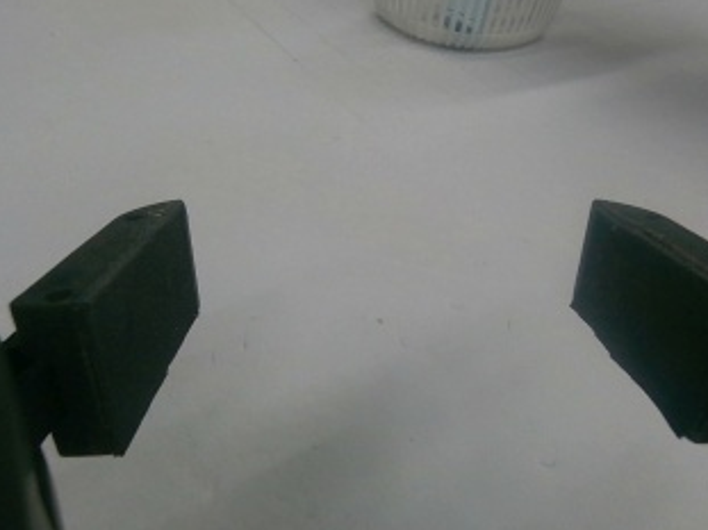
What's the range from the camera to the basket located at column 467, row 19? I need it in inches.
11.5 inches.
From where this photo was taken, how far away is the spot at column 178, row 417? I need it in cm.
13.0 centimetres.
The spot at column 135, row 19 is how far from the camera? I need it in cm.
28.9 centimetres.
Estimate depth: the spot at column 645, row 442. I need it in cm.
13.8 centimetres.
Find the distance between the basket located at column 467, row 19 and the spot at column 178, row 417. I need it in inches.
10.7 inches.
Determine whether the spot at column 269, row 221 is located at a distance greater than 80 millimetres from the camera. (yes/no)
Yes.
